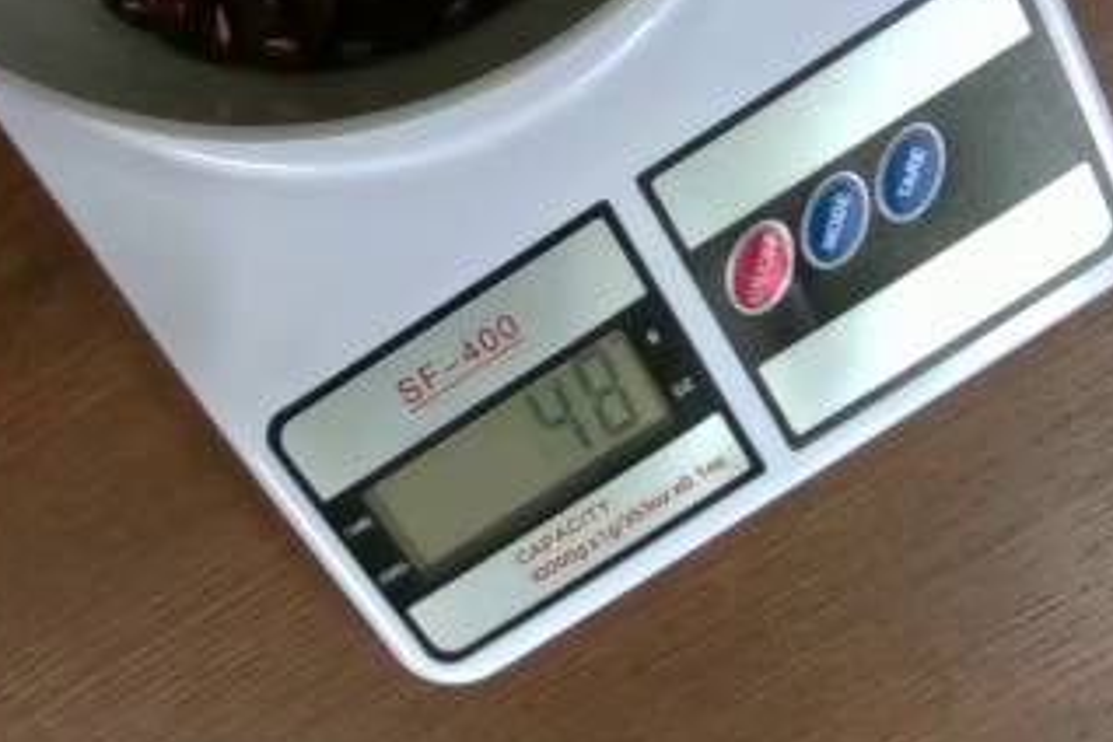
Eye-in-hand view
Input: How wide do my fingers need to spread to hold the display near x=586, y=414 in millimeters? No need to be exact.
Output: About 18mm across.
Input: What distance separates the white scale from the camera in millimeters? No need to be exact.
Output: Approximately 189mm.
Input: What is the distance between the camera and the display near x=586, y=414 in millimeters? No need to be exact.
Output: About 195mm from the camera.
Input: So how long's the display near x=586, y=414 in millimeters? No need to be exact.
Output: 52mm or so.
Input: How far are the white scale near x=547, y=309 and the display near x=586, y=414 from each other in millimeters? No need to be exact.
Output: Close to 20mm.
